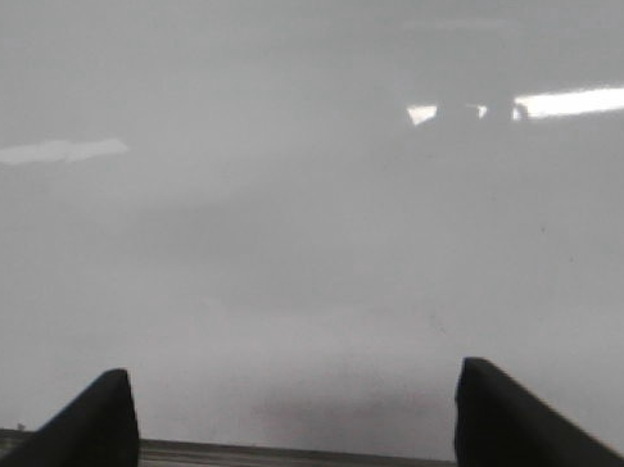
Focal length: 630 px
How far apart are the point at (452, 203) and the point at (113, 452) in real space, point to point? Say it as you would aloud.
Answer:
fourteen centimetres
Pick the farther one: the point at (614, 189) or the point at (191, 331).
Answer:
the point at (191, 331)
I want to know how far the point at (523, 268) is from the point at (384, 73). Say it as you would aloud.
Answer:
eight centimetres
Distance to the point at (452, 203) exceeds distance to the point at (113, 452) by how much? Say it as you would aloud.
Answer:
eleven centimetres
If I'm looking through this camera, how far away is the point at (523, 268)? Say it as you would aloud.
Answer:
twenty centimetres
